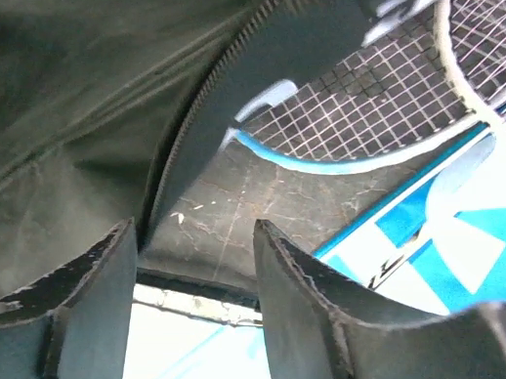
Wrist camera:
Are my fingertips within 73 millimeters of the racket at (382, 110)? no
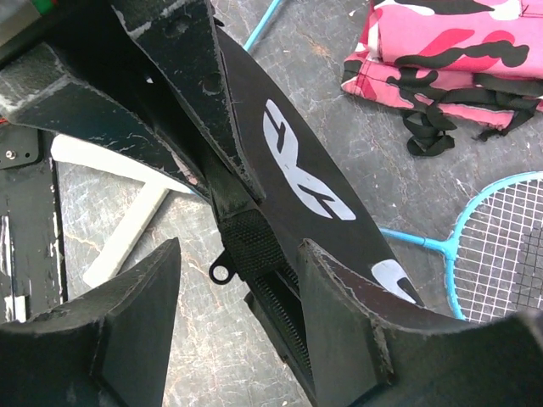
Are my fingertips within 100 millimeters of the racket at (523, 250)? no
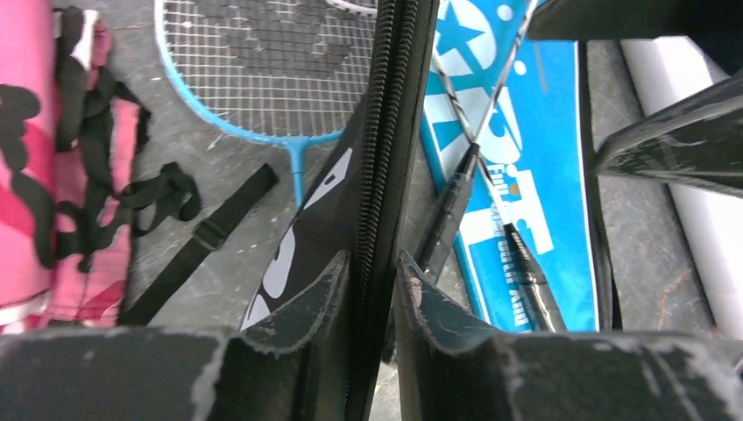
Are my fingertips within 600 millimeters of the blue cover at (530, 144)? yes
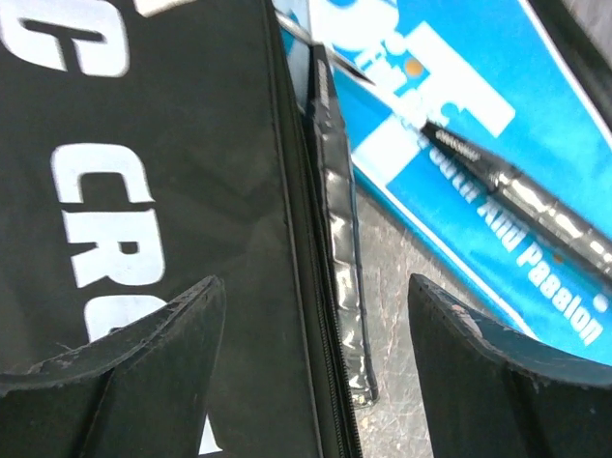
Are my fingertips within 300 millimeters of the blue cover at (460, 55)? yes
